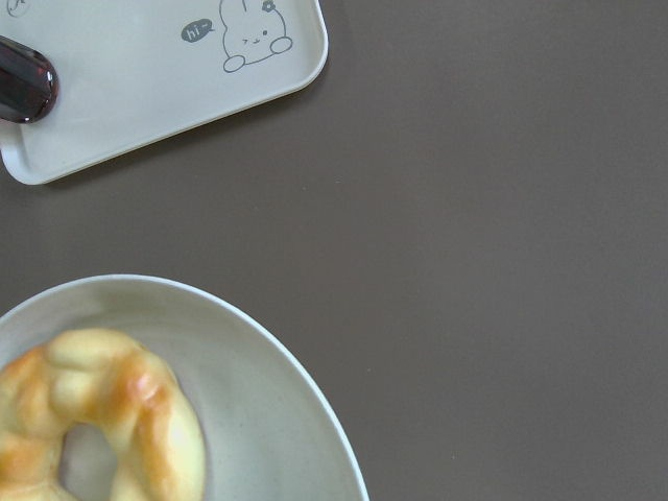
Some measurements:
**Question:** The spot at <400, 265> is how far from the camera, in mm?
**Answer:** Estimated at 356 mm.

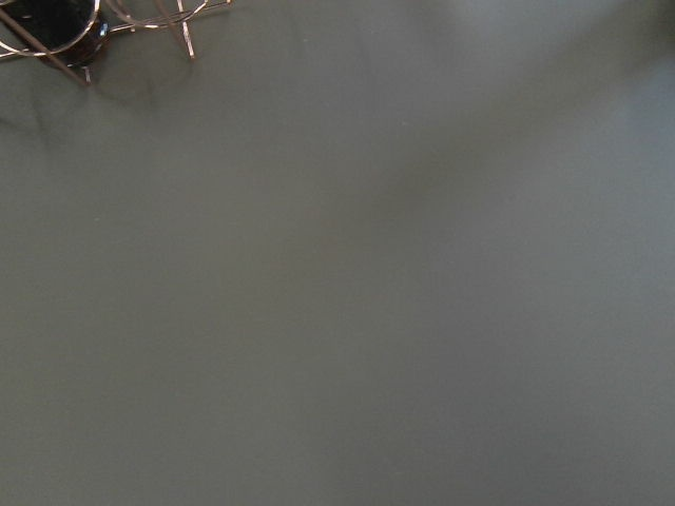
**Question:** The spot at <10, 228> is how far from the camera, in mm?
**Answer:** Estimated at 386 mm.

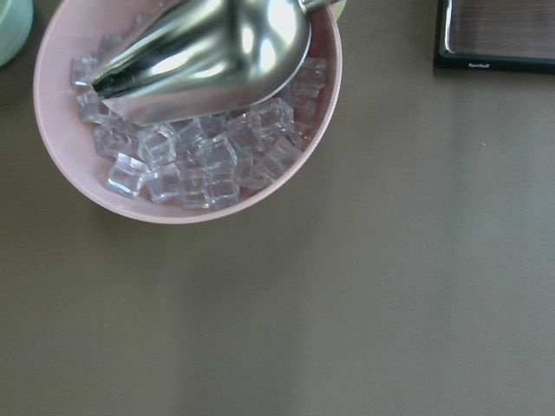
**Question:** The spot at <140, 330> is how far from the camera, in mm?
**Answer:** Estimated at 325 mm.

